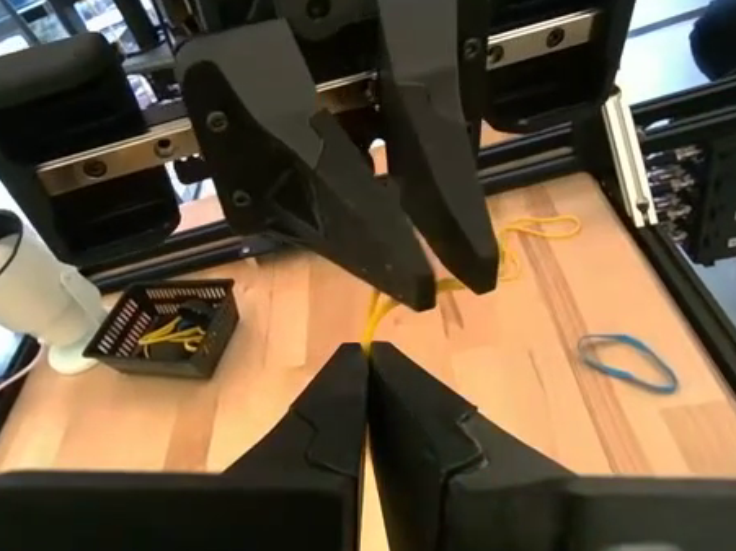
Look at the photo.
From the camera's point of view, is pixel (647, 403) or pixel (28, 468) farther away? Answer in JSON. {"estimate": "pixel (28, 468)"}
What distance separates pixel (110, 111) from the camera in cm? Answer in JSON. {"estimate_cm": 14.3}
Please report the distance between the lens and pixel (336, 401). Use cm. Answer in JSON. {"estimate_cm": 7.7}
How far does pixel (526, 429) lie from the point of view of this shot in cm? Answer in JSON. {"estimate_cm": 42.6}
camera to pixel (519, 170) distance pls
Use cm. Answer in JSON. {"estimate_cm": 63.0}
